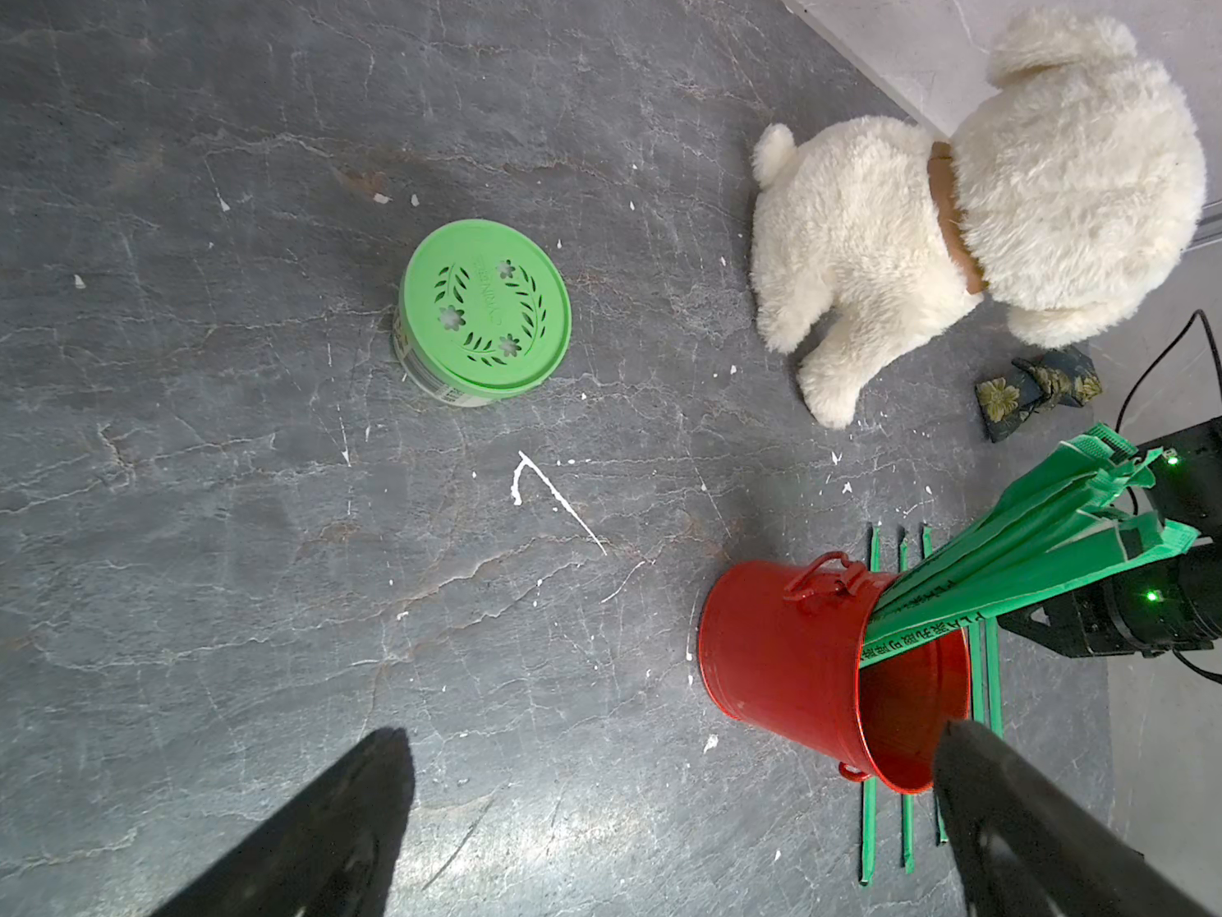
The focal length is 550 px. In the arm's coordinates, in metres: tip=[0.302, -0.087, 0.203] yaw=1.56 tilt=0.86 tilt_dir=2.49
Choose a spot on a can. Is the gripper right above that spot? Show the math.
Can: pixel (786, 655)
Spot straight below the gripper: (436, 640)
Gap right in the picture ≈ 0.146 m
Gap up in the picture ≈ -0.009 m
Picture right, in the arm's axes = (cos(yaw), sin(yaw)) = (cos(1.56), sin(1.56)) = (0.011, 1.000)
Picture up, in the arm's axes = (-sin(yaw), cos(yaw)) = (-1.000, 0.011)
Move = gap right × picture right + gap up × picture up = 0.146 × (0.011, 1.000) + (-0.009) × (-1.000, 0.011) = (0.011, 0.146) m
New position = tip + move = (0.302, -0.087) + (0.011, 0.146) = (0.313, 0.059) m
Length of the move = √(0.011² + 0.146²) = 0.146 m
Lined up (within 0.02 m)? 0.146 ≥ 0.02, so no
